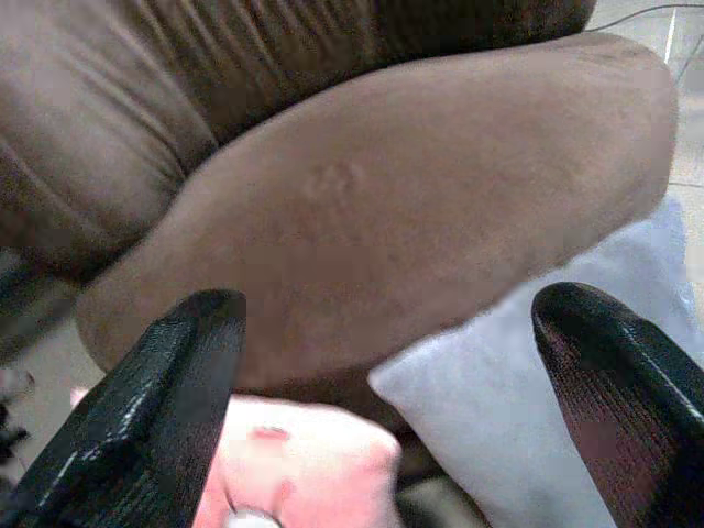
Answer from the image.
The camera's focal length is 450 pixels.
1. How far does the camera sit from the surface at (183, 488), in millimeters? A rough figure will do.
The surface at (183, 488) has a depth from the camera of 69 millimeters.
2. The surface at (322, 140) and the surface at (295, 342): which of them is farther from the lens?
As for the surface at (322, 140) and the surface at (295, 342), the farther away is the surface at (322, 140).
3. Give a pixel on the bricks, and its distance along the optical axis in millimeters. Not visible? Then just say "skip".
skip
